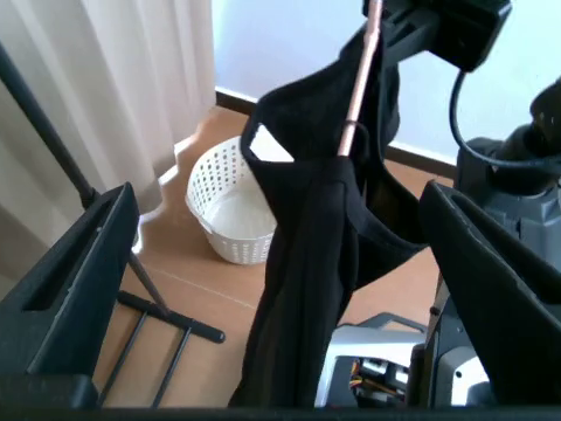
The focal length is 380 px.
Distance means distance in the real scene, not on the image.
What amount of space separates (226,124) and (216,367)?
1054mm

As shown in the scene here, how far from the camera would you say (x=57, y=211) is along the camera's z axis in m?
0.847

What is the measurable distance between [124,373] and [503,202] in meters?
1.177

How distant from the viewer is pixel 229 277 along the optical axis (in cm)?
137.9

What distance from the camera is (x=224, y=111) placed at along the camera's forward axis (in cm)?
178.6

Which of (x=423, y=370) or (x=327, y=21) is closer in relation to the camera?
(x=423, y=370)

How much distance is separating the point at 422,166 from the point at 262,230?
0.746m

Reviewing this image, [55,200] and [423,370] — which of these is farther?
[55,200]

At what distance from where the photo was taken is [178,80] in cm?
119.9

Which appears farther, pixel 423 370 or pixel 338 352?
pixel 338 352

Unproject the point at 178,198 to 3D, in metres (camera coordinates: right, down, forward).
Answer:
(-0.424, -0.052, 1.535)

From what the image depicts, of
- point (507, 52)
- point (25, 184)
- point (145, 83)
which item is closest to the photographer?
point (25, 184)

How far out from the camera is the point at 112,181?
1.013 meters

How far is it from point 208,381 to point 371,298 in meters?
0.634

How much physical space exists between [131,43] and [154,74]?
158 millimetres

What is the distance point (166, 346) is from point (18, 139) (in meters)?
0.838

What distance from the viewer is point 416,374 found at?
551 millimetres

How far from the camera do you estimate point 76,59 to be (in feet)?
2.391

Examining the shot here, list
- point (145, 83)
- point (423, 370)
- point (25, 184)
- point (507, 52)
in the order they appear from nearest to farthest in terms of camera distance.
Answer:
point (423, 370) → point (25, 184) → point (145, 83) → point (507, 52)

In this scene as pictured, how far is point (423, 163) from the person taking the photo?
1647mm

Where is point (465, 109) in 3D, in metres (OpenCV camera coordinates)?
(0.659, -0.363, 1.407)

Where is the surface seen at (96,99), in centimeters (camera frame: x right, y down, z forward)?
(-41.6, -25.0, 82.3)

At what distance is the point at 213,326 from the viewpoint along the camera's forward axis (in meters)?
1.289
